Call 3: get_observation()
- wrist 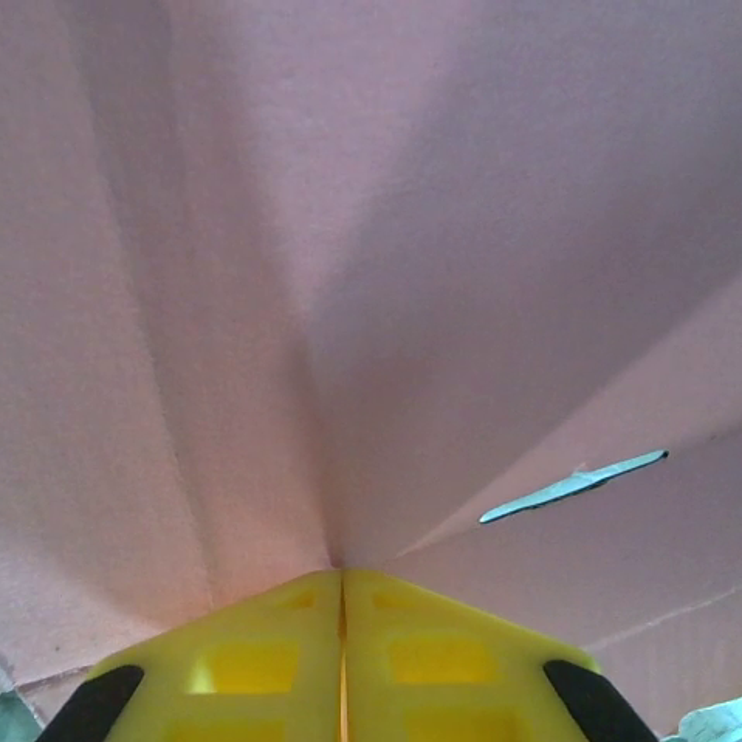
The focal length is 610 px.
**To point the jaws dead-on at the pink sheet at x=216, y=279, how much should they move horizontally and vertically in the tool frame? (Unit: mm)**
Left: 12 mm, then up: 55 mm.

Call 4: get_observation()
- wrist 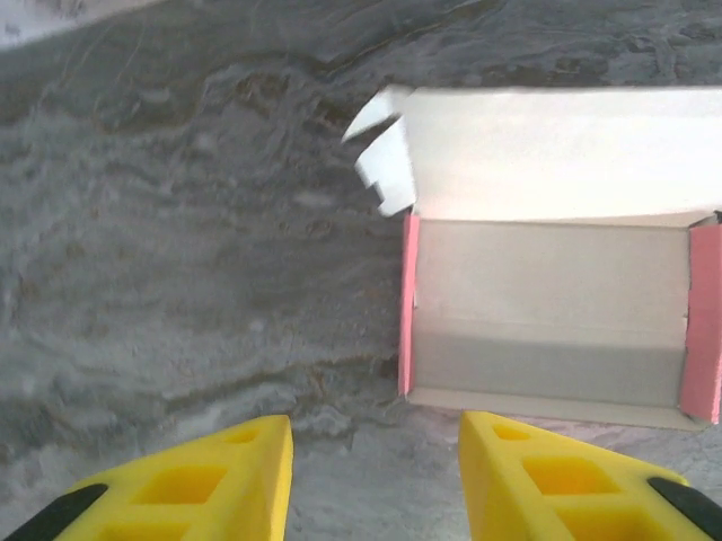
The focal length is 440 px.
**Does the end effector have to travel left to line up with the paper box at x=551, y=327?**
No.

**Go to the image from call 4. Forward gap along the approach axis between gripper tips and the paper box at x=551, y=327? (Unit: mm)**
Approximately 213 mm.

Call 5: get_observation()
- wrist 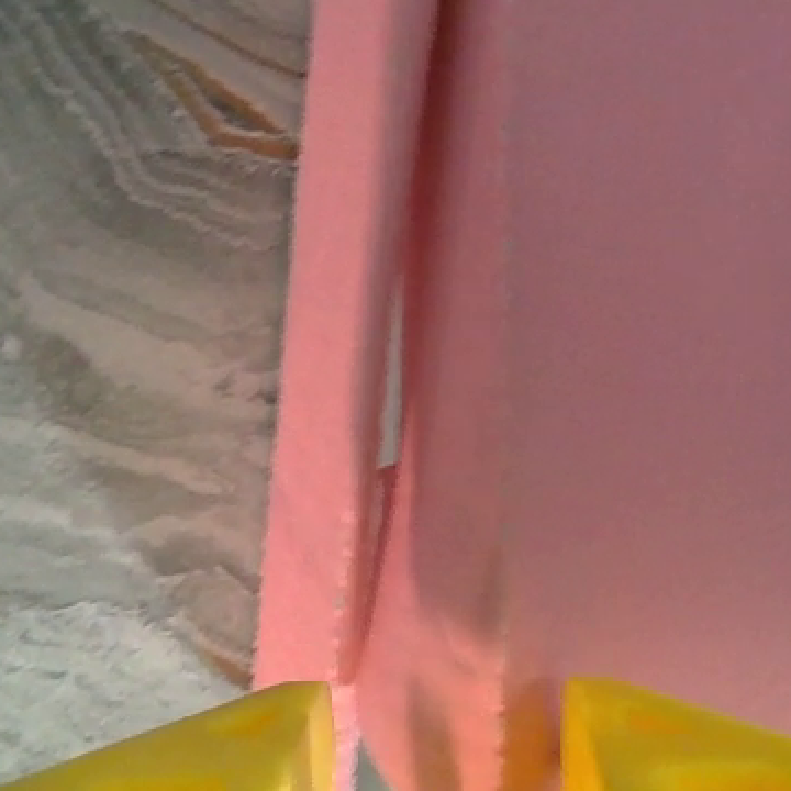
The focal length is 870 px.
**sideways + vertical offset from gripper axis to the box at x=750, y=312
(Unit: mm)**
Right: 50 mm, then up: 24 mm.

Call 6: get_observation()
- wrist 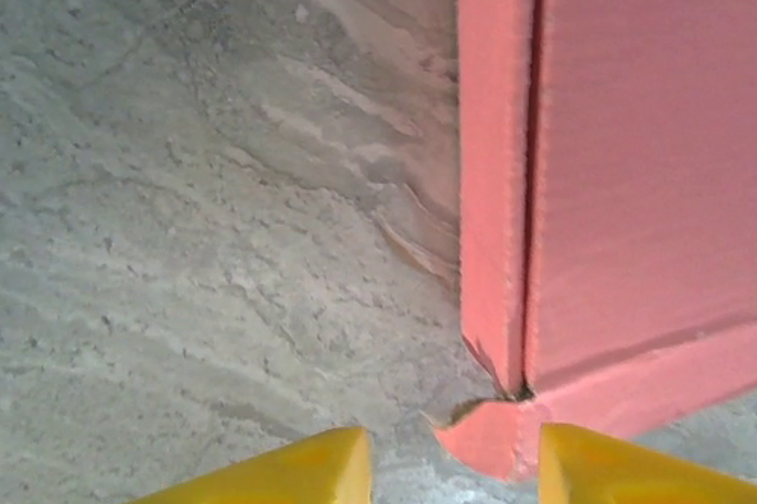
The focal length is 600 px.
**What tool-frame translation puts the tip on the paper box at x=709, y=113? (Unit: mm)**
Right: 54 mm, then up: 41 mm, then forward: 55 mm.

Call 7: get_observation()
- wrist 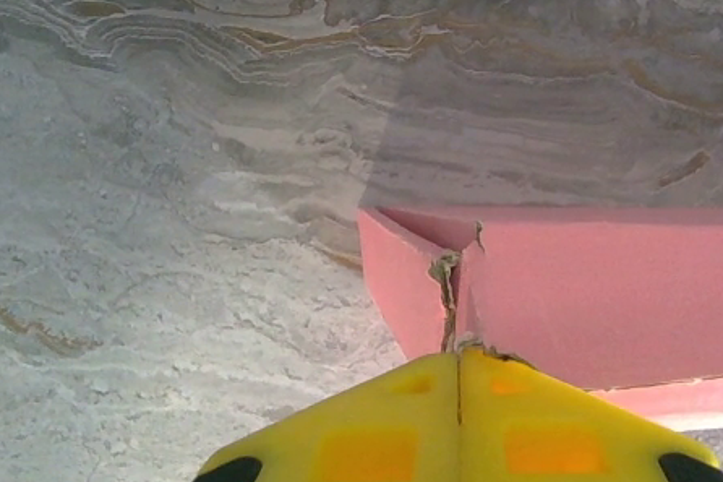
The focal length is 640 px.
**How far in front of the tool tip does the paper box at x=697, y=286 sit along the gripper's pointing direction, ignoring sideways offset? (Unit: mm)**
Approximately 21 mm.

